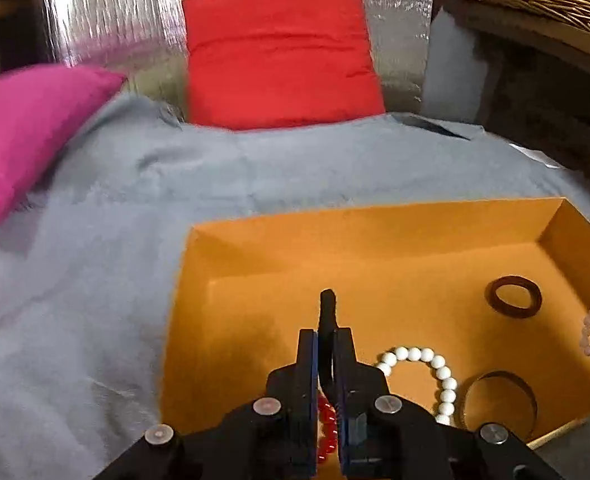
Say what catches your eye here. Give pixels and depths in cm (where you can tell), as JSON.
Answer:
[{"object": "orange box", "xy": [376, 224], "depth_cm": 27.5}, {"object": "red cushion", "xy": [281, 51], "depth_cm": 62.6}, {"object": "dark band", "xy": [328, 308]}, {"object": "grey cloth", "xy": [40, 342], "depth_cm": 24.8}]

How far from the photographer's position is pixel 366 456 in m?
0.064

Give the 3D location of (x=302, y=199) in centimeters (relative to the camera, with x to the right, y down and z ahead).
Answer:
(0.9, -4.6, 38.8)

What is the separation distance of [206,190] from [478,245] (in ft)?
1.041

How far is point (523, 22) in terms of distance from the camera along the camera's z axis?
0.459 meters

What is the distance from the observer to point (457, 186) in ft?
1.300

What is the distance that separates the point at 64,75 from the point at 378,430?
0.596 metres

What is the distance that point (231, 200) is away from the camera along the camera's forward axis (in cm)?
39.6

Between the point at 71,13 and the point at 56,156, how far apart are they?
0.519 m

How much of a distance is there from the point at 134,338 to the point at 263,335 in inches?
4.37

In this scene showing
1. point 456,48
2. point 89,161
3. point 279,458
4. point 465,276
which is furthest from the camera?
point 456,48

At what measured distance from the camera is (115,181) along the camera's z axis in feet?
1.320

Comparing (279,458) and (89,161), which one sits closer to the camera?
(279,458)

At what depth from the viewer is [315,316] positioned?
26.2 cm

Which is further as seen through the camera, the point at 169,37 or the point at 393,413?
the point at 169,37

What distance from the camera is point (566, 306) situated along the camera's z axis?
242mm

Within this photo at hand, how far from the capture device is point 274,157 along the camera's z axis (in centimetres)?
47.0

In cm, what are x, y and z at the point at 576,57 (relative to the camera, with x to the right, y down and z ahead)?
(47.8, -32.5, 38.1)
